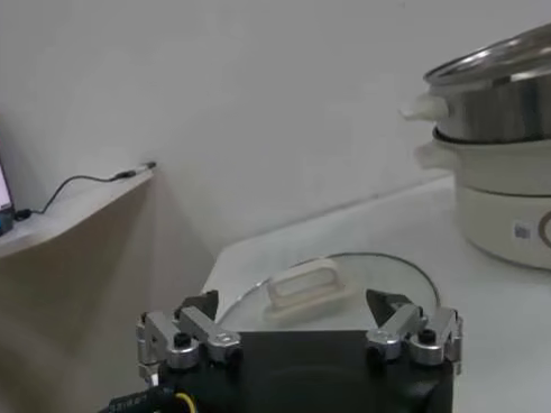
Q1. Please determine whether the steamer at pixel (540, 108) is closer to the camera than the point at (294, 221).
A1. yep

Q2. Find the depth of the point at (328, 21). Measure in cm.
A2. about 65.2 cm

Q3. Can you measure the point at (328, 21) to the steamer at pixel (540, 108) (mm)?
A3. about 438 mm

